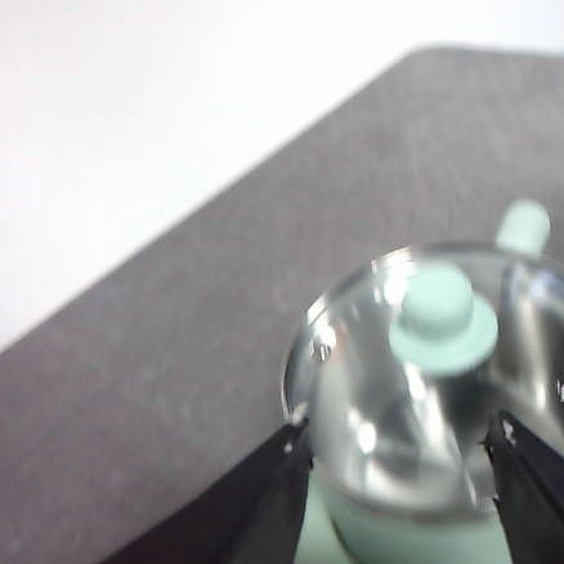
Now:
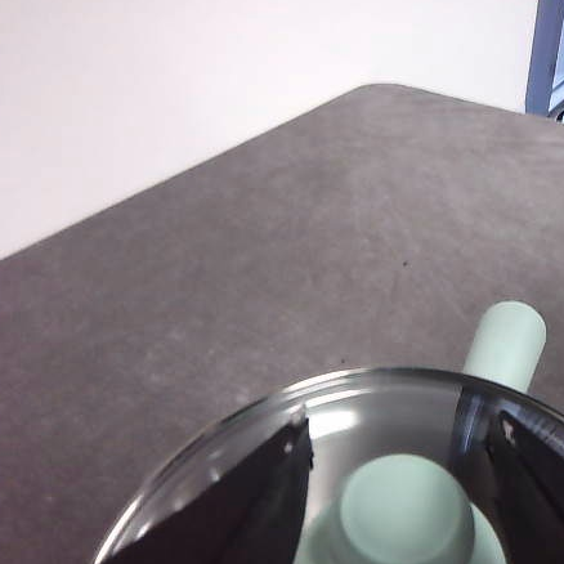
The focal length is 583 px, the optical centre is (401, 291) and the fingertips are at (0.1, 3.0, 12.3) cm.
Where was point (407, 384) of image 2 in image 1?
[446, 256]
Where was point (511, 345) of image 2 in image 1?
[524, 232]
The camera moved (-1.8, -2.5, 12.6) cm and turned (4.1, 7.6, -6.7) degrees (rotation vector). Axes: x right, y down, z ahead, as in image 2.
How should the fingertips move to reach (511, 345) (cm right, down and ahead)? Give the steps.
Match in image 1: (524, 232)
Lens distortion: small
Corrected for the turn = (524, 232) rotated by (-4.1, -7.6, 6.7) degrees = (448, 285)
Parallax in x = 448 - 511 = -63 px
Pixels from centre = 448 - 401 = 47 px
Depth = (focal length · move right - pixels from centre · move ahead) / parallax = (583 · (-1.8) - 47 · 12.6) / (-63) = (-1049.4 - 592.2) / (-63) = -1641.6 / (-63) = 26.1 cm
Right of the camera = (x - centre x) · depth / focal length = (511 - 401) · 26.1 / 583 = 4.9 cm
Down from the camera = (y - centre y) · depth / focal length = (345 - 291) · 26.1 / 583 = 2.4 cm
Offset = (right, down, depth) - fingertips = (4.9, 2.4, 26.1) - (0.1, 3.0, 12.3) = (4.8, -0.6, 13.8) cm
Between the fingers? no
